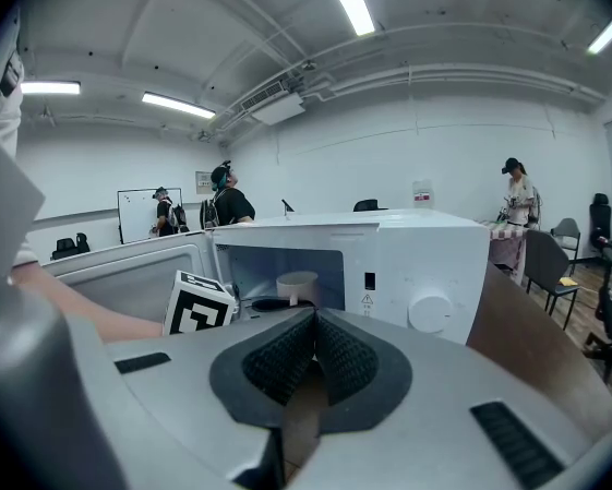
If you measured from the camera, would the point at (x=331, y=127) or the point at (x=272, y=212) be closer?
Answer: the point at (x=331, y=127)
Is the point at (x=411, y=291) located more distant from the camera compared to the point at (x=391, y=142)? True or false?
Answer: false
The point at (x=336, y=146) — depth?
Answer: 242cm
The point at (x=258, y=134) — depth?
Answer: 322cm
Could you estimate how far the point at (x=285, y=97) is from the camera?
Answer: 198cm
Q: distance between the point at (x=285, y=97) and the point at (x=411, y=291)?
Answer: 297cm
